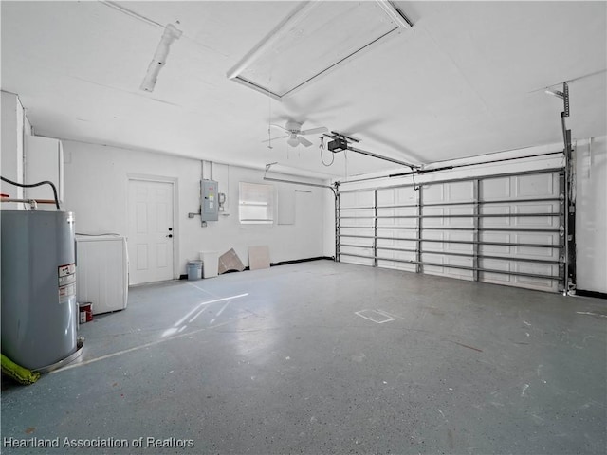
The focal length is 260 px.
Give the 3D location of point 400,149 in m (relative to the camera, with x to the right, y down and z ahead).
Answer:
(1.97, -1.58, 5.35)

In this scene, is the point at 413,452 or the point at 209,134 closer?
the point at 413,452

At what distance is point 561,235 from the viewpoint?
4781 mm

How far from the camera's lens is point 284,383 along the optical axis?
2074 millimetres

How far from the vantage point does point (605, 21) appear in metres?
1.91

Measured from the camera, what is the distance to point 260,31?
2.02 m

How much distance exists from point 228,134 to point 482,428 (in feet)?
15.0

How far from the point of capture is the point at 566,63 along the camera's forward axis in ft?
7.91

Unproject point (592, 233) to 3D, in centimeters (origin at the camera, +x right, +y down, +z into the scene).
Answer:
(495, 11, 453)

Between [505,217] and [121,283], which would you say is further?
[505,217]

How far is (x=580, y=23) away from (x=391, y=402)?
3.07m

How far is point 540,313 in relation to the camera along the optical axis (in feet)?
12.1

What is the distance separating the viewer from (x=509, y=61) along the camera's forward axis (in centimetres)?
239

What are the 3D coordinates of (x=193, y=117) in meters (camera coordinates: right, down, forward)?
(-1.51, -1.53, 3.65)

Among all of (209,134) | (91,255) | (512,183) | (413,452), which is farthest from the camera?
(512,183)

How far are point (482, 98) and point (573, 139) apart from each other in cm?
304

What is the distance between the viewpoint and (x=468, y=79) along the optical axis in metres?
2.71

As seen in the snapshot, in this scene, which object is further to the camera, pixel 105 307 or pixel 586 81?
pixel 105 307

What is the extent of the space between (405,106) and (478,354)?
115 inches

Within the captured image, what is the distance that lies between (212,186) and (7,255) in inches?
171

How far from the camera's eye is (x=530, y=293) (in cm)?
479

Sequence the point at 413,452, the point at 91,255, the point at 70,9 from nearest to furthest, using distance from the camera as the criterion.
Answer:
1. the point at 413,452
2. the point at 70,9
3. the point at 91,255

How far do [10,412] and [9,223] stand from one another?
4.47ft
